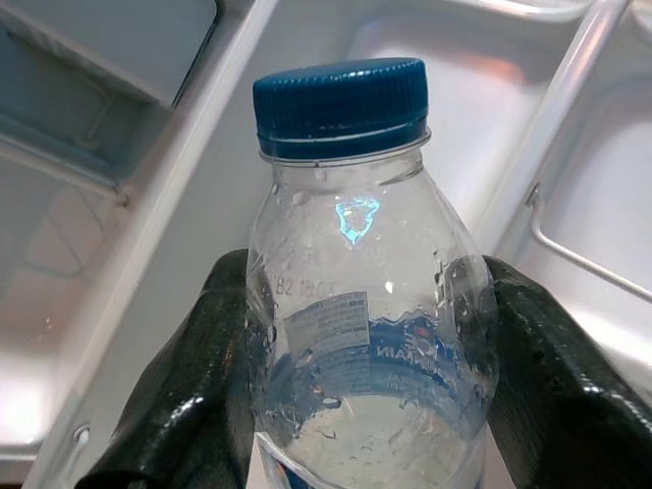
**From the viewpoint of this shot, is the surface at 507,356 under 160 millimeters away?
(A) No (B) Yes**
(B) Yes

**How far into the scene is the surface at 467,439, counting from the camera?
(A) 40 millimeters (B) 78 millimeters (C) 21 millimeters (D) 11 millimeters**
(B) 78 millimeters

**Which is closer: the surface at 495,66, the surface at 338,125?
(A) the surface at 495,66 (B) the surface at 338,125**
(B) the surface at 338,125

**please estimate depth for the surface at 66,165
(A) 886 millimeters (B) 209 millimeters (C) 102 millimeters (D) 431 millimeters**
(D) 431 millimeters

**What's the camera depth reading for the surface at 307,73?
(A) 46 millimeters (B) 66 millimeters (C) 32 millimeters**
(B) 66 millimeters

